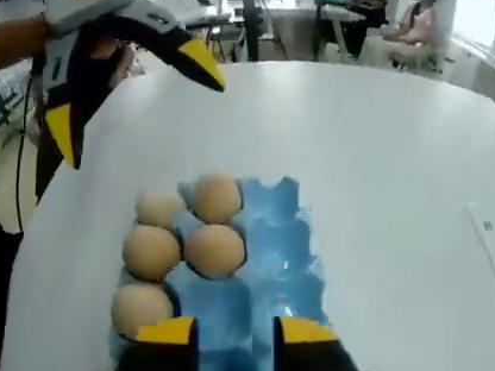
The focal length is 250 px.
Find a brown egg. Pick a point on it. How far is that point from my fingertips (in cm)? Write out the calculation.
Where the fingertips would meet: pixel (257, 301), depth ≈ 12.8 cm
Brown egg: pixel (215, 245), depth ≈ 16.1 cm
Ahead = object depth − fingertip depth = 16.1 − 12.8 = 3.3 cm
Right of the fingertips ≈ -2.5 cm
Down from the fingertips ≈ -2.5 cm
Distance = √(ahead² + right² + down²) = √(3.3² + (-2.5)² + (-2.5)²) = 4.8 cm
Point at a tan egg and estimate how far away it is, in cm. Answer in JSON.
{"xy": [150, 249], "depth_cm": 15.9}
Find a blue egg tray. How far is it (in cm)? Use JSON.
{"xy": [242, 324], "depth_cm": 14.4}
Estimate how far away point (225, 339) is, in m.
0.139
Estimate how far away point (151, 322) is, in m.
0.129
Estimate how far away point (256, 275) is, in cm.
15.6
